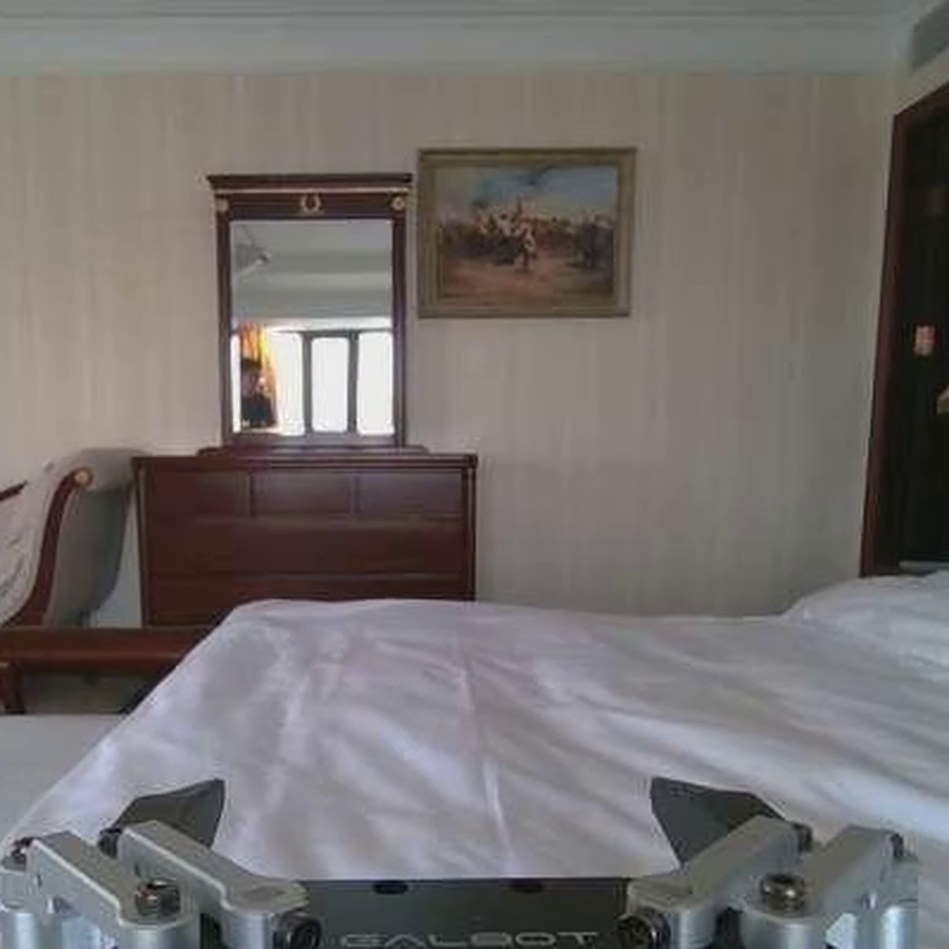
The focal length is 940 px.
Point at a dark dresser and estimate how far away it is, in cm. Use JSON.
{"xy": [239, 524], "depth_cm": 313.6}
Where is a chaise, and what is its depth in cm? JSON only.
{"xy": [29, 557], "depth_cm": 292.2}
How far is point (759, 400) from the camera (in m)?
3.55
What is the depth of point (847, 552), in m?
3.63
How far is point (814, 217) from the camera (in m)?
3.45
